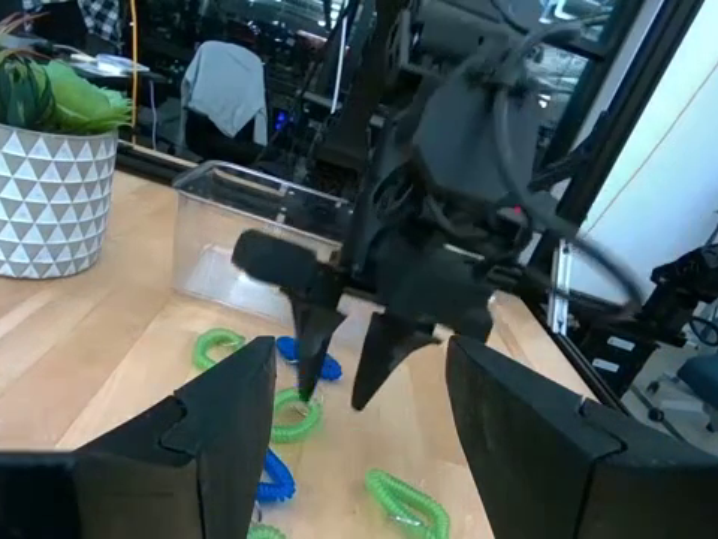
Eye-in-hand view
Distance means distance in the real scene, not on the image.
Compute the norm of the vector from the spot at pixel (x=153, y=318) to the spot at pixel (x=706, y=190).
about 334.2 cm
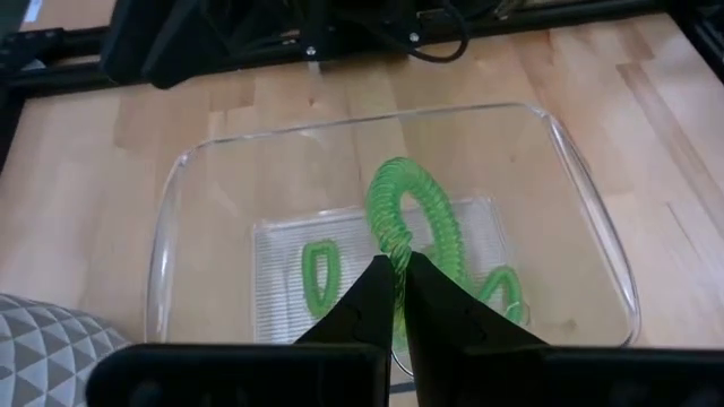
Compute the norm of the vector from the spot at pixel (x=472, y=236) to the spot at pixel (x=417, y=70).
about 19.0 cm
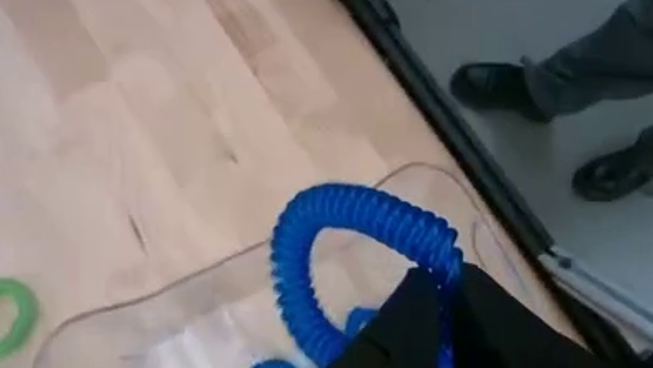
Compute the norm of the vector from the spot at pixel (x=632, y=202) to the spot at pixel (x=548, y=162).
about 22.0 cm
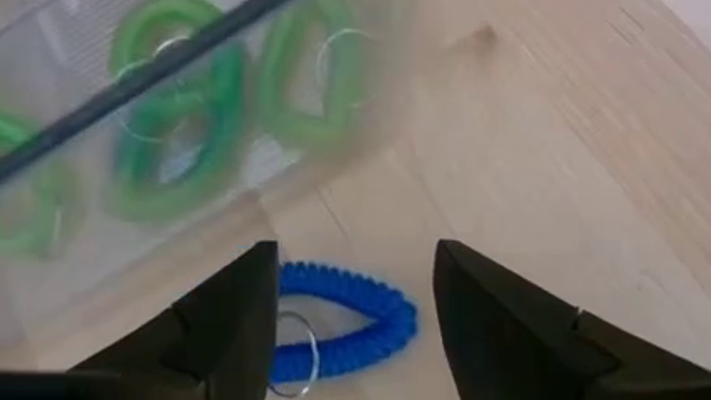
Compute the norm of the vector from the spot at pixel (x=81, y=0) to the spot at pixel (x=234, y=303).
about 19.1 cm
